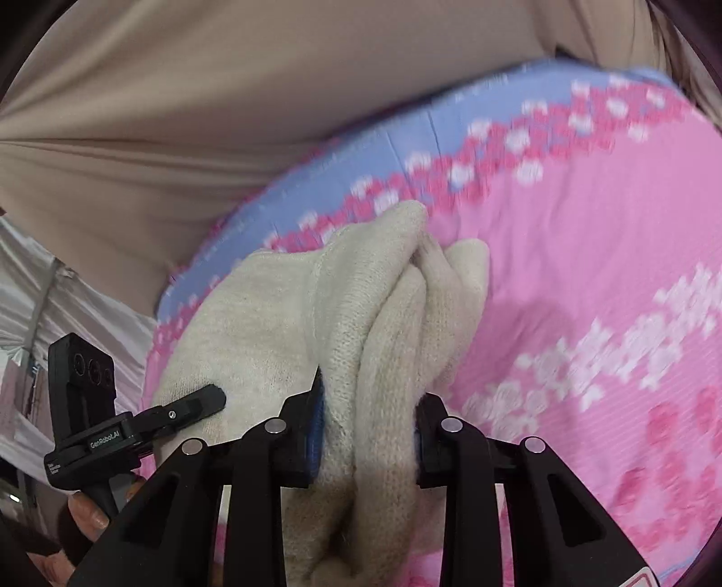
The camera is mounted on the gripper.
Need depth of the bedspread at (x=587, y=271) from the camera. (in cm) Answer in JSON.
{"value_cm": 17.8}

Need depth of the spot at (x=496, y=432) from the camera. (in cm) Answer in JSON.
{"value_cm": 18.0}

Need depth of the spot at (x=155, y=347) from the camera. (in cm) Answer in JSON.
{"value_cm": 67.4}

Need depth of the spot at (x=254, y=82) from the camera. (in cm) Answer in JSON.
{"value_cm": 28.8}

